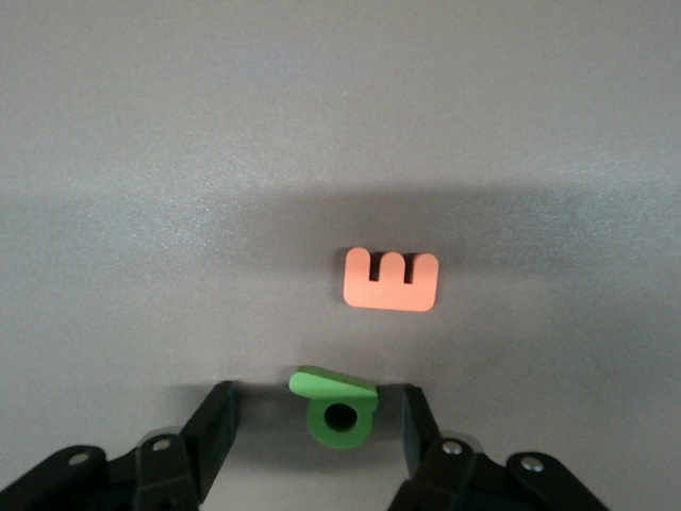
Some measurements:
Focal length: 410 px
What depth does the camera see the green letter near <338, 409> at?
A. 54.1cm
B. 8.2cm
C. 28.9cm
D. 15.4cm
D

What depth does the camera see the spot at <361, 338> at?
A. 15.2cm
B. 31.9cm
A

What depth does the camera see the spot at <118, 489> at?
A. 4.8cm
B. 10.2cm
B

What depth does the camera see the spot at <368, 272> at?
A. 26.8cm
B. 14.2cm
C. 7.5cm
B

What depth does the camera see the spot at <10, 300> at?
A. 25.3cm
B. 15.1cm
B

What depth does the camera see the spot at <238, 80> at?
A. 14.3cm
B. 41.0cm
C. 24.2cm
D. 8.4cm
A

